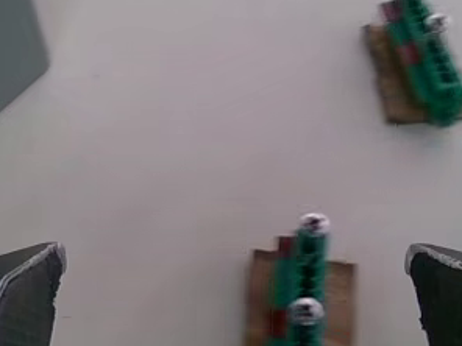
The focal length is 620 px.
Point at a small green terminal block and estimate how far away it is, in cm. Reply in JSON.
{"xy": [437, 84], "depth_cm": 16.8}
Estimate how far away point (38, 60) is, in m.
0.19
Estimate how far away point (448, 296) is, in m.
0.09
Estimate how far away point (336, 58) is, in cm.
19.8
